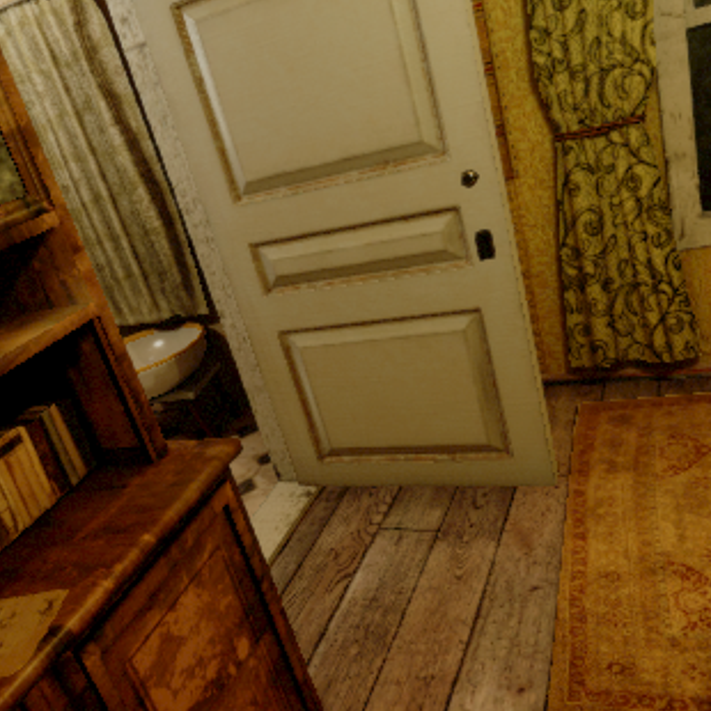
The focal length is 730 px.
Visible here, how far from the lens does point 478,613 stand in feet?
7.57

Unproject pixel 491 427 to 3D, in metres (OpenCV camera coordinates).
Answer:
(0.50, 0.28, 2.77)

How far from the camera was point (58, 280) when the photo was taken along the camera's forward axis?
154 centimetres

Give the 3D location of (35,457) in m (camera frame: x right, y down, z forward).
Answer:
(-0.71, 0.23, 1.58)

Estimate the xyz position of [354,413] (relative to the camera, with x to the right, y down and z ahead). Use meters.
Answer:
(-0.01, 0.24, 2.96)

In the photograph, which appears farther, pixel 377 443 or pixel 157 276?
pixel 157 276

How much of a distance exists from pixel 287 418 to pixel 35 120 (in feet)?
7.19

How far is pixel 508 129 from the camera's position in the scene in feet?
10.2

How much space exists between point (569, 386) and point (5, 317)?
2.60 meters

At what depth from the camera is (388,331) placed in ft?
9.00

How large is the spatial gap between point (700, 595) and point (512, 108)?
1.97 meters

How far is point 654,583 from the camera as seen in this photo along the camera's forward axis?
2.22 m

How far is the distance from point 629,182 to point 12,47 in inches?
121

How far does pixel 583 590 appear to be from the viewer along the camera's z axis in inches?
89.2

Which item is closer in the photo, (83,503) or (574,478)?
(83,503)

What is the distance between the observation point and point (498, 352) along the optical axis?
261 cm

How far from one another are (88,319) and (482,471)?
1784 mm

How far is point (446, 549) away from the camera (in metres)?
2.64

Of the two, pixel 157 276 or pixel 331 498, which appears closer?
pixel 331 498

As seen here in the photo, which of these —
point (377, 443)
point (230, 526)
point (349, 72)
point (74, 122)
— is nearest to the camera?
point (230, 526)

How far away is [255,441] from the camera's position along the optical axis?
3.83 metres

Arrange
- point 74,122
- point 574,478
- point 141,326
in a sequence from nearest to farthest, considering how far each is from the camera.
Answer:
1. point 574,478
2. point 74,122
3. point 141,326

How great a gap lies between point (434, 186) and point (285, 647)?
1.49 metres
